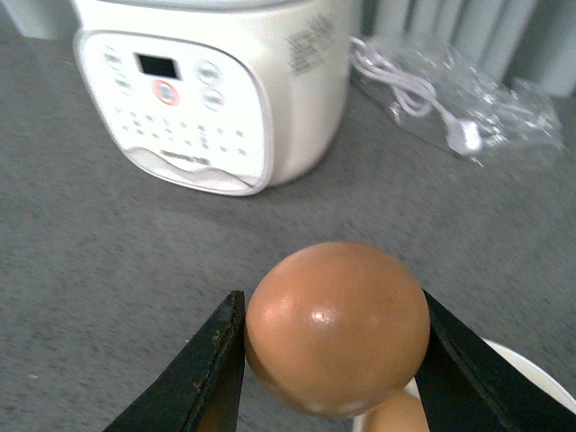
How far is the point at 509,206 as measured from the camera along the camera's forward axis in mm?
322

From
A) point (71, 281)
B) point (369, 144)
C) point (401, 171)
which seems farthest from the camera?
point (369, 144)

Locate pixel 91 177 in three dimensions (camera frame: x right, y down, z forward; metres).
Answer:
(-0.202, -0.044, 0.363)

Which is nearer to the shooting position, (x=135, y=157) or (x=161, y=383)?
(x=161, y=383)

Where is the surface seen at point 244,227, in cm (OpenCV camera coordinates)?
(-3.9, 0.6, 31.5)

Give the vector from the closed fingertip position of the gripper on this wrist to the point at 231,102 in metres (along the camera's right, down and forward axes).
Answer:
(-0.046, -0.102, 0.139)

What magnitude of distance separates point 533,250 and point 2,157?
21.09 inches

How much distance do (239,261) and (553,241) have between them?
0.262m

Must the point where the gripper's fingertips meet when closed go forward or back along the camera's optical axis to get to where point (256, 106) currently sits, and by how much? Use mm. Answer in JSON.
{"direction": "forward", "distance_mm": 137}

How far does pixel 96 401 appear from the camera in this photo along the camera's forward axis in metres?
0.227

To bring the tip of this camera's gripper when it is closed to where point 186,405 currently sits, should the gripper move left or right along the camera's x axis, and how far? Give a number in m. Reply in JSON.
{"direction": "left", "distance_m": 0.025}

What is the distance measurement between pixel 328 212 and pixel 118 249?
18.5cm

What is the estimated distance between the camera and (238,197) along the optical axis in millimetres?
337

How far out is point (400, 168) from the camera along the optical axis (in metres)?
0.357

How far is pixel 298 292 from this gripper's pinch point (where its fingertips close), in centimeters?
2.4

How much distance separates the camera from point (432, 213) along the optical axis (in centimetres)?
31.9

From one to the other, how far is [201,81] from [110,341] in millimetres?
191

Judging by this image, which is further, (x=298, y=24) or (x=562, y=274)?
(x=562, y=274)

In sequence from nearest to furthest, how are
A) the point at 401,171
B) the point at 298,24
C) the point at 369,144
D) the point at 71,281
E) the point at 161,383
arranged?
the point at 161,383 → the point at 298,24 → the point at 71,281 → the point at 401,171 → the point at 369,144

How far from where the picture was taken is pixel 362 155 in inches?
14.61

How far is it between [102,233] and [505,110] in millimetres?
398

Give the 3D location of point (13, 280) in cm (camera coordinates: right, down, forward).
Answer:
(-22.3, 4.9, 28.8)

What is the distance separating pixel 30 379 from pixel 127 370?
65 millimetres

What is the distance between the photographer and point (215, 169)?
0.293m

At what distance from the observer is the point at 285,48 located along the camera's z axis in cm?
22.7

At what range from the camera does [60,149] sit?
395 mm

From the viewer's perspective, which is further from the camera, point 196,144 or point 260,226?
point 260,226
